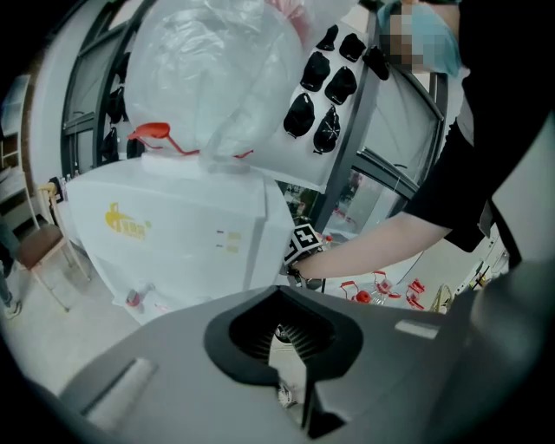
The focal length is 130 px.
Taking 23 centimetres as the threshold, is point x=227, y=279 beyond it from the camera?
no
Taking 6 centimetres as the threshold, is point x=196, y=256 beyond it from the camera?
yes
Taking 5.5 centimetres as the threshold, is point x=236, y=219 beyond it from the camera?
yes
